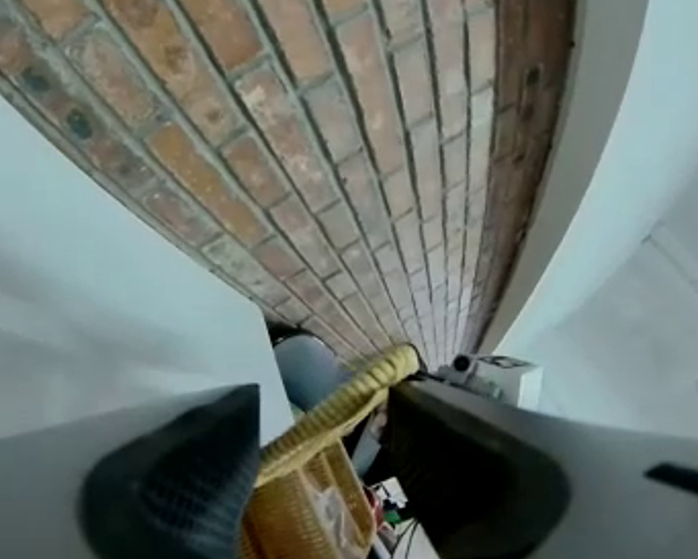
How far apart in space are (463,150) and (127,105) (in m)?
0.486

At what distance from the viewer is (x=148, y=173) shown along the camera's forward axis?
0.289m

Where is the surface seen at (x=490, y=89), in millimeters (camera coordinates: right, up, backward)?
(220, 281, -393)

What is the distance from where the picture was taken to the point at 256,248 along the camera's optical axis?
46.1 cm

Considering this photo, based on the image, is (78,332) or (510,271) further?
(510,271)

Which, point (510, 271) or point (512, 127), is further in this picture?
point (510, 271)

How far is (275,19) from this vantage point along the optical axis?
0.221m

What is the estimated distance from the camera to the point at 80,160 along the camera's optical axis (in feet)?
0.783

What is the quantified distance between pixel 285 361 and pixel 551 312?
184.8cm

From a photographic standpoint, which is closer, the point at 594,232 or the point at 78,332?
the point at 78,332

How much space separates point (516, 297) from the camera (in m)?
1.076

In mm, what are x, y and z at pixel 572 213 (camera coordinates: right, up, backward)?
(480, 127, -578)

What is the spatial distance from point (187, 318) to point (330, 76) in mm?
334

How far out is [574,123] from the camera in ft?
1.436

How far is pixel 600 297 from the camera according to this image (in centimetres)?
266.9

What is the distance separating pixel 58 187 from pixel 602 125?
725mm

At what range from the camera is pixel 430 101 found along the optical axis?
0.373m

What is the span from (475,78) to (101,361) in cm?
54.9

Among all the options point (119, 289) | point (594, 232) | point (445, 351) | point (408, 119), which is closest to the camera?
point (119, 289)

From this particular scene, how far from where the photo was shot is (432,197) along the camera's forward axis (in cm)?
54.9

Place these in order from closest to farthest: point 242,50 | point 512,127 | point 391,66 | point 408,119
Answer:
point 242,50
point 391,66
point 408,119
point 512,127

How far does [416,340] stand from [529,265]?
1.873 feet

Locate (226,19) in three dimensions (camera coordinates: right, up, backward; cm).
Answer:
(-10.8, 23.0, -20.3)
